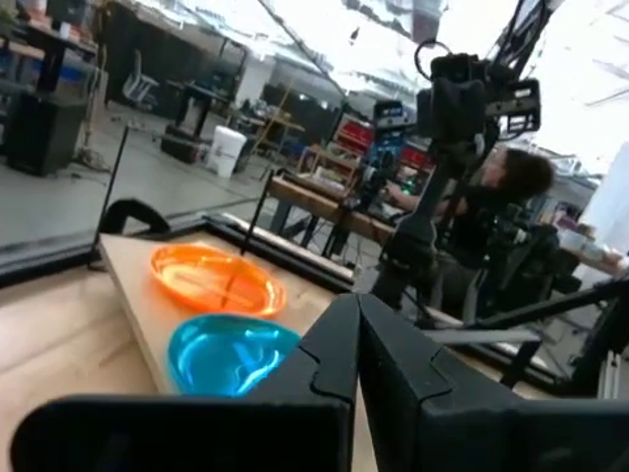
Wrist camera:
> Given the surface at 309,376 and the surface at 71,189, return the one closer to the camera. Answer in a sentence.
The surface at 309,376 and the surface at 71,189 differ in depth, and the closer of them is the surface at 309,376.
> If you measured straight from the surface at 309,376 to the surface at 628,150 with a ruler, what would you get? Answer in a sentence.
The distance from the surface at 309,376 to the surface at 628,150 is 5.21 metres.
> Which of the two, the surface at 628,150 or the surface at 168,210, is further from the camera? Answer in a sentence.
As for the surface at 628,150 and the surface at 168,210, the farther away is the surface at 628,150.
